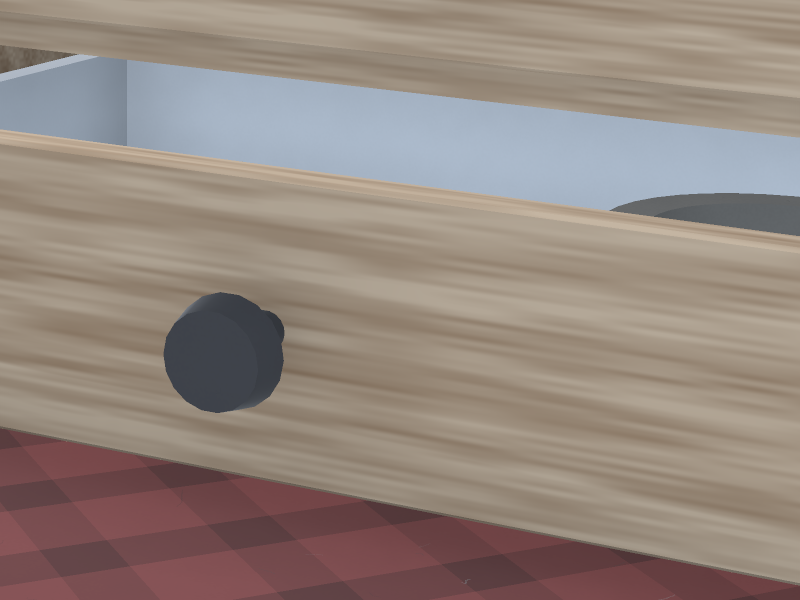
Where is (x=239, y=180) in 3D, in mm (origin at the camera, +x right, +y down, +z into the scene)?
(-38, -28, 469)

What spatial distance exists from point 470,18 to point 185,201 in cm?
11.0

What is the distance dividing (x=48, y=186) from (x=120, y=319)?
0.121 feet

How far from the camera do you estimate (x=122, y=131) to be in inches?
28.36

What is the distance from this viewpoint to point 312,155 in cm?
69.7

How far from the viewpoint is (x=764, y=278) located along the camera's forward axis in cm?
42.5

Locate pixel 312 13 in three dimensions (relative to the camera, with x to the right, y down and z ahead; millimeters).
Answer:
(-24, -80, 560)

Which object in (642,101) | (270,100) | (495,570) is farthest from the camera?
(270,100)

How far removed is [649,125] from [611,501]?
223 millimetres

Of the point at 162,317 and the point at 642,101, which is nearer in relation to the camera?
the point at 162,317

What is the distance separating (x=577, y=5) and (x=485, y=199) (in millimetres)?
99

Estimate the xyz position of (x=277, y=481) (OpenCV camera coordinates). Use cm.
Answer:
(-3.0, 4.4, 48.5)

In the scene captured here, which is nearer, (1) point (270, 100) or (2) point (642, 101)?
(2) point (642, 101)

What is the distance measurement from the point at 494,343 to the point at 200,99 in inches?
11.14

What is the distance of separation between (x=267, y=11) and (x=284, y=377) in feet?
0.438

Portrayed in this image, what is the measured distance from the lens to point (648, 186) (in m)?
0.652

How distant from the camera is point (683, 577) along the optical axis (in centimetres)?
47.0

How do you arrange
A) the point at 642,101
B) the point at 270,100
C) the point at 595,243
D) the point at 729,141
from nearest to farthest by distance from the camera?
the point at 595,243 < the point at 642,101 < the point at 729,141 < the point at 270,100

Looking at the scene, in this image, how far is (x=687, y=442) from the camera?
441mm

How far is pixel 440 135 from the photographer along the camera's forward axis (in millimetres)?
676

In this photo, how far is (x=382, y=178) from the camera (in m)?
0.688

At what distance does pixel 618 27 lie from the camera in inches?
20.73
